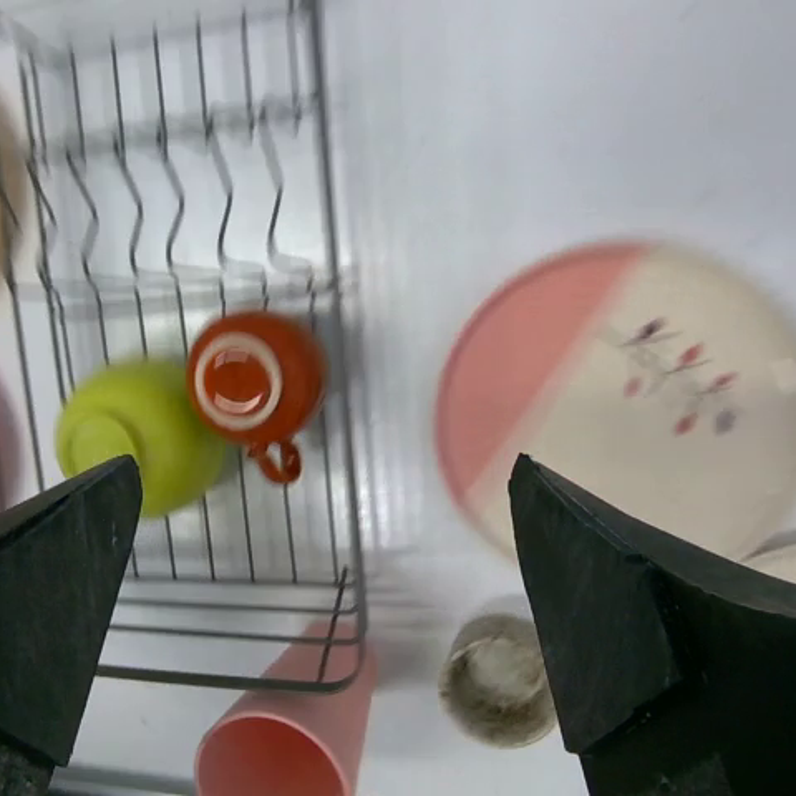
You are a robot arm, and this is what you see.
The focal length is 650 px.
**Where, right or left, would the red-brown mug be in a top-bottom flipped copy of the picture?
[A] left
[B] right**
[A] left

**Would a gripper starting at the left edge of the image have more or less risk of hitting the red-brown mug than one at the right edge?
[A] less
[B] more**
[B] more

